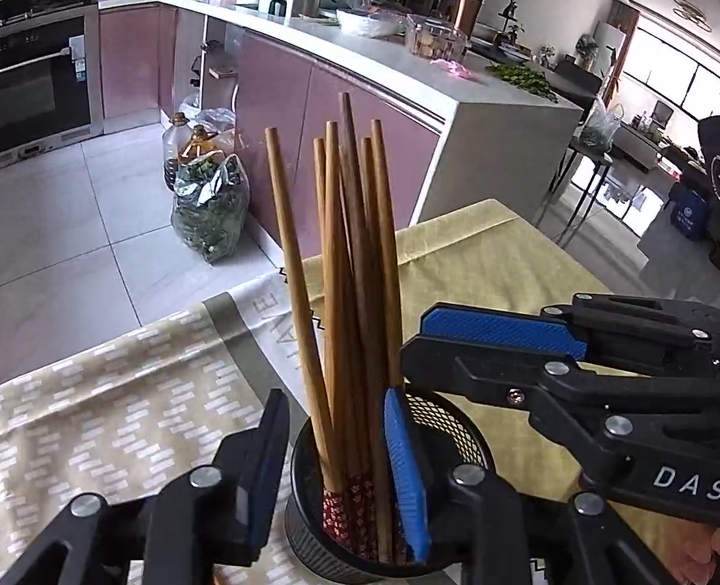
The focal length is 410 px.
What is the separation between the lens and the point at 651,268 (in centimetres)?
257.1

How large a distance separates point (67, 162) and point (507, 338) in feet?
7.43

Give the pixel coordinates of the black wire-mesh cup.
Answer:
(335, 560)

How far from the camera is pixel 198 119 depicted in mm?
1452

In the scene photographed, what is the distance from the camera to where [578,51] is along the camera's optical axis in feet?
16.16

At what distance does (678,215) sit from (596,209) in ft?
2.99

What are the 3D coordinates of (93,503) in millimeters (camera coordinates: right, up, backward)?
(-55, -44, -62)

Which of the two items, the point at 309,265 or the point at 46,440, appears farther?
the point at 309,265

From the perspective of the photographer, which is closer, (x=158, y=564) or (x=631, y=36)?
(x=158, y=564)

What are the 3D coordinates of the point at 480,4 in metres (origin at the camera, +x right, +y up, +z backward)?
(0.360, 0.826, -0.920)

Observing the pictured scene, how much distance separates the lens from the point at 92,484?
0.627 ft

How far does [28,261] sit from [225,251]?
808 mm

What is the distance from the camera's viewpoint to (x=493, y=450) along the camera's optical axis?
27.8 cm

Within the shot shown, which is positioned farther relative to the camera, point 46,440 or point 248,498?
point 46,440

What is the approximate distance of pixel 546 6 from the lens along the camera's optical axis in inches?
152.03

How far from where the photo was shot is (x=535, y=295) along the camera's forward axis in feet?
1.36

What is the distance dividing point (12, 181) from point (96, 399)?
6.875 ft

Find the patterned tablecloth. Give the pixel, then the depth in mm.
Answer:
(70, 431), 208 mm

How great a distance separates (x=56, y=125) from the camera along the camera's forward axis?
1.61m
